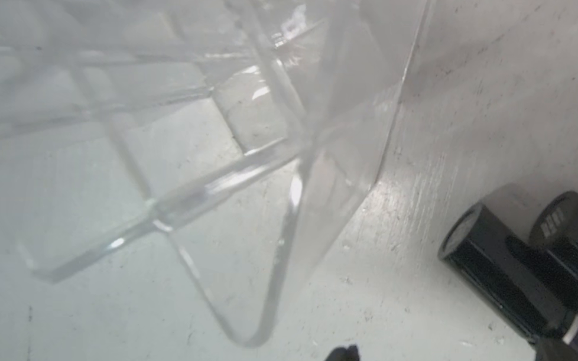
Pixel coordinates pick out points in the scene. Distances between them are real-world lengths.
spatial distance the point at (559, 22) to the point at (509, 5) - 1.4 cm
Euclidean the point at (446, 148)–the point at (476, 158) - 0.9 cm
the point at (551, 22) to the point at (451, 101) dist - 3.5 cm
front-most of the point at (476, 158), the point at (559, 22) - the point at (559, 22)
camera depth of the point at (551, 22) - 8.9 cm
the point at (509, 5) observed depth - 9.3 cm
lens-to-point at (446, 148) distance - 11.2 cm
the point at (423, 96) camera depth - 11.0 cm
